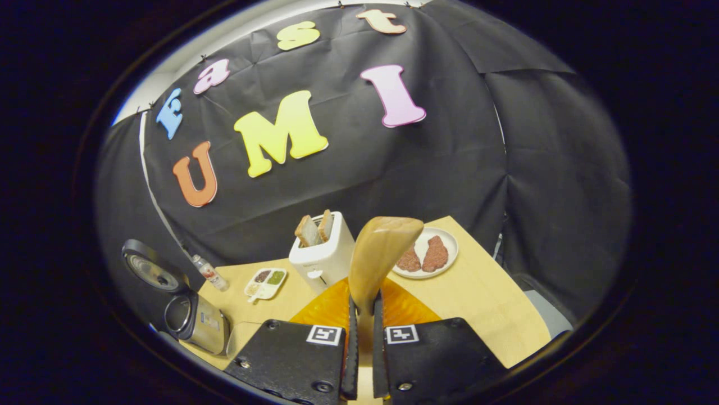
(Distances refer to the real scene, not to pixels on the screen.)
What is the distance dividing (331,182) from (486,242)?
81.1 cm

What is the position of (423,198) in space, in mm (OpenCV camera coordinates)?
(245, -32, 672)

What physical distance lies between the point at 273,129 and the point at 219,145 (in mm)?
278

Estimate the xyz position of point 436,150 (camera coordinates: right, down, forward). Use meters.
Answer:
(0.284, -0.238, 0.610)

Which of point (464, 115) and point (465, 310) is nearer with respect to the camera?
point (465, 310)

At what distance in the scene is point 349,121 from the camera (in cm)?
58.5

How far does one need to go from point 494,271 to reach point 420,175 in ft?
1.504

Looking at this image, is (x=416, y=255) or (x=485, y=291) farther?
(x=416, y=255)

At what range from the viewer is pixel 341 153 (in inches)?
24.40

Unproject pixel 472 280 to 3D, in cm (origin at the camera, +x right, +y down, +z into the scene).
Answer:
(24.9, 19.0, 31.6)

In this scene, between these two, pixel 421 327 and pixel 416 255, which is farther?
pixel 416 255

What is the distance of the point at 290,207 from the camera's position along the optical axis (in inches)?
26.32

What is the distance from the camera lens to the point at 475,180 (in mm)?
643

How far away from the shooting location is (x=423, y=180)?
647 mm

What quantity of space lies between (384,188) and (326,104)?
42.2 centimetres

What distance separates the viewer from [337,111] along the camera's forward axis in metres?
0.574

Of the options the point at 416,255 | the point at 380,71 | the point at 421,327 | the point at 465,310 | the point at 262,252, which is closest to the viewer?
the point at 421,327

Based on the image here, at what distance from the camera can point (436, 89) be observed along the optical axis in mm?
532

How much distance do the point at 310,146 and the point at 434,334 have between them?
2.216ft

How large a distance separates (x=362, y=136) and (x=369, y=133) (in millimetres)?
31

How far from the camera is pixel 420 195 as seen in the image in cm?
66.7

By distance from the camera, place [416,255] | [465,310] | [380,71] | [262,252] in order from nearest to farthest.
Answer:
[465,310], [416,255], [380,71], [262,252]

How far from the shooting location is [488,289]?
10.78 inches
